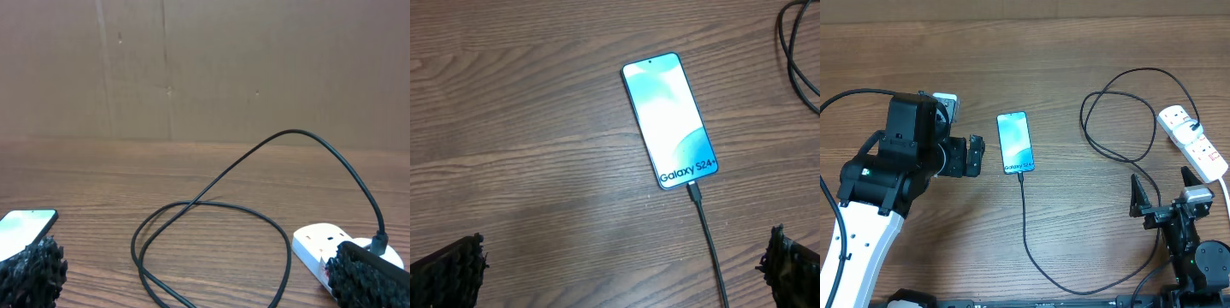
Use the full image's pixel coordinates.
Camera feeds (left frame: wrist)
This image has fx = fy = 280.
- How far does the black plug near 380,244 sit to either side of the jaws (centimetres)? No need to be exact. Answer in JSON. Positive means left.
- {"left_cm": -16}
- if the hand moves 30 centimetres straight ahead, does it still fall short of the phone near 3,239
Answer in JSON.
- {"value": false}
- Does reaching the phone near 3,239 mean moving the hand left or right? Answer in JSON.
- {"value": "left"}
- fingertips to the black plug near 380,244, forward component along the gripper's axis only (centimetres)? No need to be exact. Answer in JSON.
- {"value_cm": 12}
